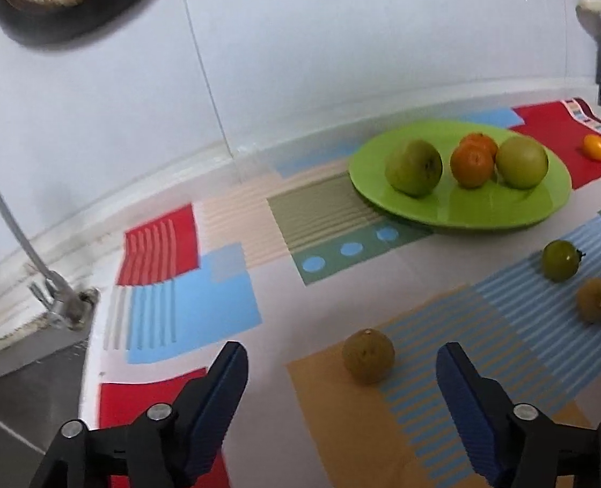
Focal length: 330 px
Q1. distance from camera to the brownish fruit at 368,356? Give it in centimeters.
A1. 15.1 centimeters.

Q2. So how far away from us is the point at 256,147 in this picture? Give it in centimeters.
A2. 35.2 centimeters.

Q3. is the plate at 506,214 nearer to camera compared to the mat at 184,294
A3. Yes.

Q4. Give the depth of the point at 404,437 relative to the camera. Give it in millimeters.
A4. 132 millimeters.

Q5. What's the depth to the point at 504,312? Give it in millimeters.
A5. 169 millimeters.

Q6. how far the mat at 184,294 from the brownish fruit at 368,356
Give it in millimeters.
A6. 165 millimeters.

